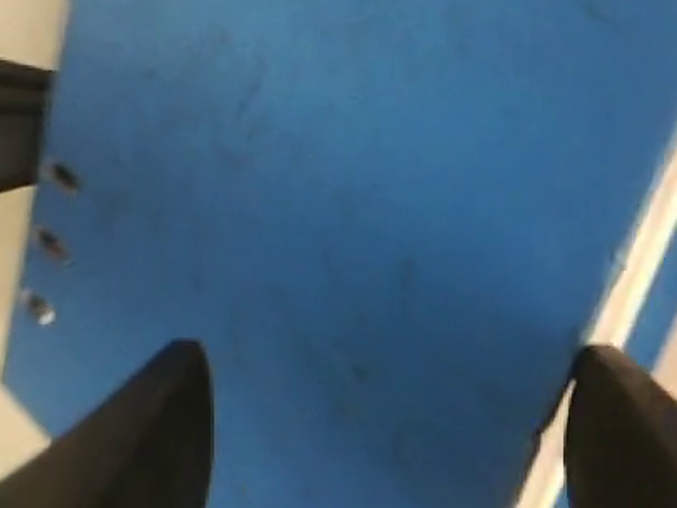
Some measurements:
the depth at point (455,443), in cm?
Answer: About 12.9 centimeters
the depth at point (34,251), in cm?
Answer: About 20.0 centimeters
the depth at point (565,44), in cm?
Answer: About 10.9 centimeters
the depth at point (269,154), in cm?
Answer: About 14.8 centimeters
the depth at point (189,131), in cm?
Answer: About 16.1 centimeters
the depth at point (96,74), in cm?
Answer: About 17.8 centimeters
